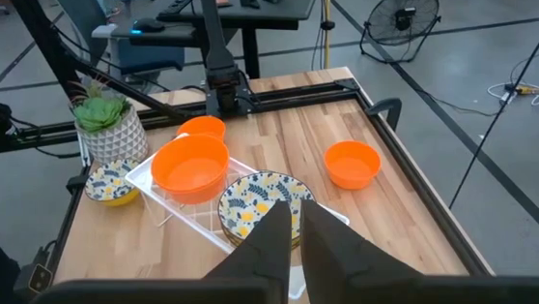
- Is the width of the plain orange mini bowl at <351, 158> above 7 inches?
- no
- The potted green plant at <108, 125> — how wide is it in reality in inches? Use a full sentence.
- Width-wise, the potted green plant at <108, 125> comes in at 5.0 inches.
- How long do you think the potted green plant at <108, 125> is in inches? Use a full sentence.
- Tip to tip, the potted green plant at <108, 125> measures about 7.0 inches.
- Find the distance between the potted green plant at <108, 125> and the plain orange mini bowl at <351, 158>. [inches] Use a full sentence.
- The potted green plant at <108, 125> and the plain orange mini bowl at <351, 158> are 21.3 inches apart.
